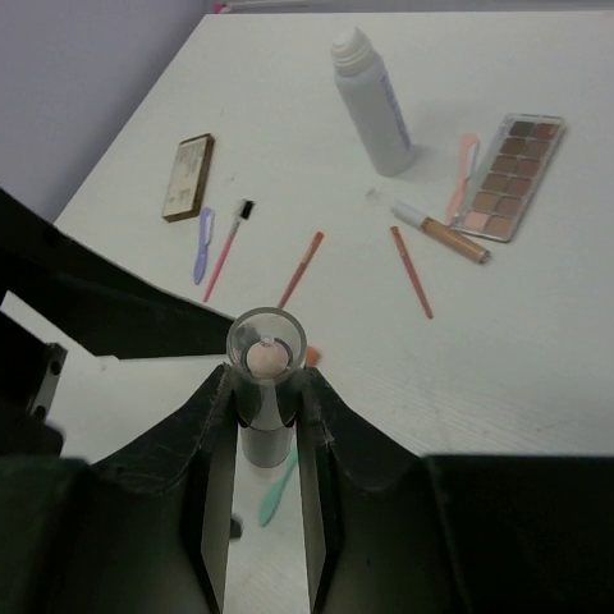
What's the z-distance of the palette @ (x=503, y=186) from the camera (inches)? Approximately 17.6 in.
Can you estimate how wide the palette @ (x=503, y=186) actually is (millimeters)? Approximately 55 mm.
